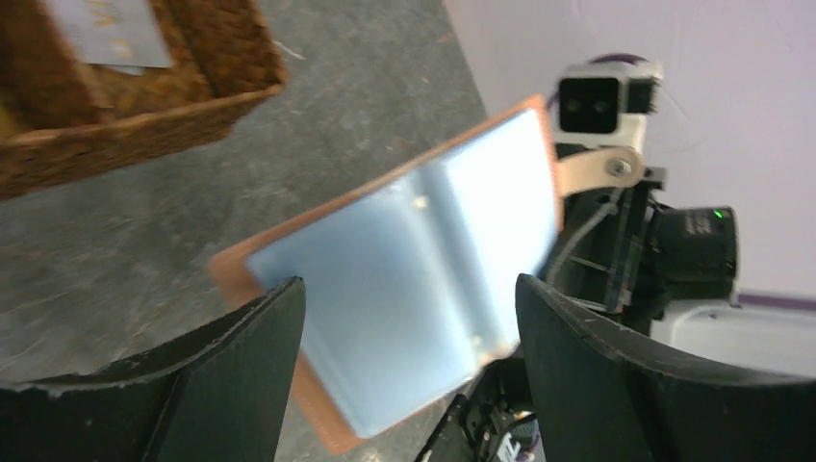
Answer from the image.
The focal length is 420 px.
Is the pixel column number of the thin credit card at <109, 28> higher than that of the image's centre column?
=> no
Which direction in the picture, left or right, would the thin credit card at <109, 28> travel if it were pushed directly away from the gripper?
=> left
